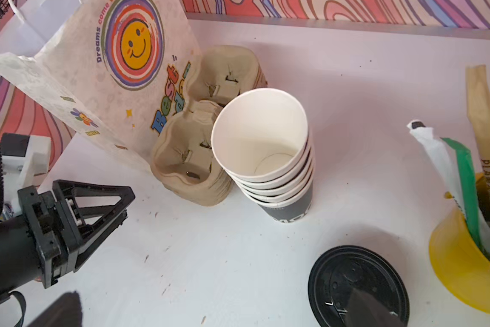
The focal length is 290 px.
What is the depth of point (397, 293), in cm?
27.8
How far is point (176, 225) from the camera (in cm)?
45.1
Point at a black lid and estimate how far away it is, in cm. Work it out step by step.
Pixel: (347, 268)
Edges: (313, 311), (396, 273)
Span in the image = √((396 - 313)² + (311 - 273)²) = 91 px
Actual span ≈ 9.2 cm
Depth = focal length · actual span / span in the image = 290 · 9.2 / 91 = 29.3 cm
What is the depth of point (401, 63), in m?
0.441
